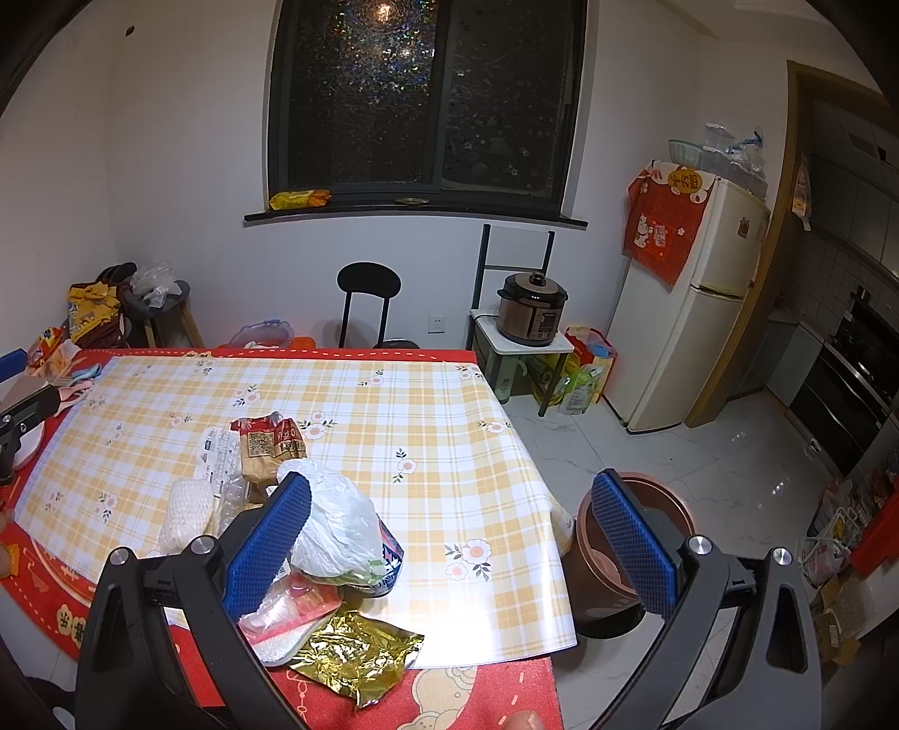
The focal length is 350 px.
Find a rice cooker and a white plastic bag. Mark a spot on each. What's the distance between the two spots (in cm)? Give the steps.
Rice cooker: pixel (532, 302), depth ≈ 130.6 cm
White plastic bag: pixel (338, 548), depth ≈ 28.4 cm
Gap in the image plane ≈ 61.8 cm
Depth gap = 130.6 − 28.4 = 102.2 cm
Distance = √(gap in the image plane² + depth gap²) = √(61.8² + 102.2²) = 119.4 cm
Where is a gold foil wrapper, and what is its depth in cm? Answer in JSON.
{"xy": [357, 655], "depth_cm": 27.7}
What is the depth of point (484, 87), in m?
1.155
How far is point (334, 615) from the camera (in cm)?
31.6
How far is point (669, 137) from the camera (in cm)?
122.7
